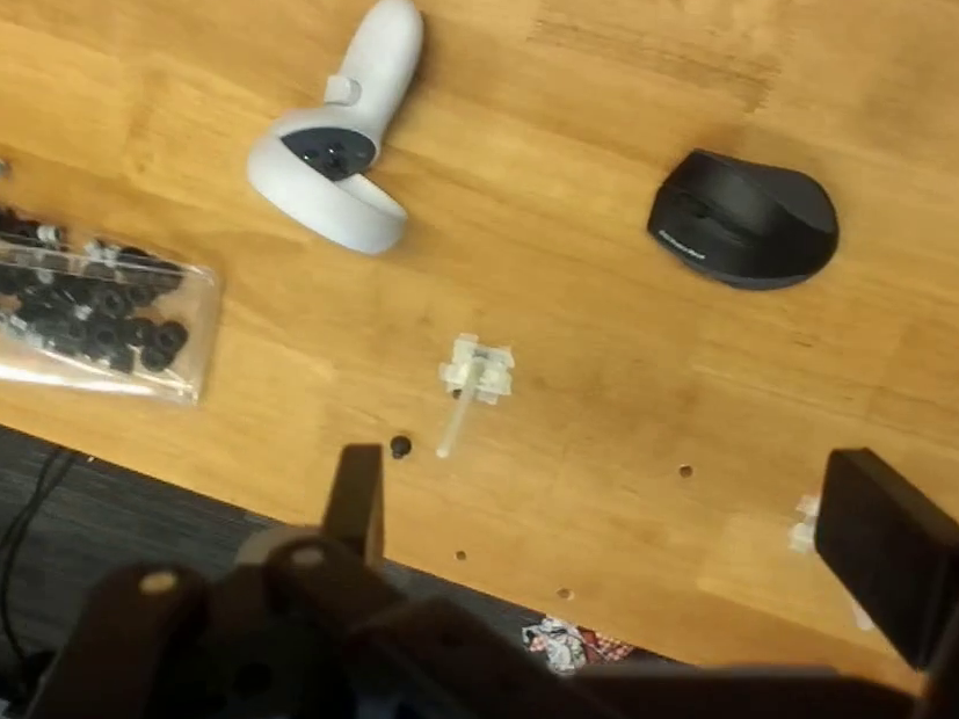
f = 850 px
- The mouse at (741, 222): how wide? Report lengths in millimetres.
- around 67 millimetres
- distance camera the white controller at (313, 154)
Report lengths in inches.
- around 19.0 inches
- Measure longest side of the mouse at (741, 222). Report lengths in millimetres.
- around 103 millimetres
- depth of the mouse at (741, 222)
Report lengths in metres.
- around 0.461 metres
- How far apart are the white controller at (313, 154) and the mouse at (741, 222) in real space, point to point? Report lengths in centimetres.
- around 24.0 centimetres
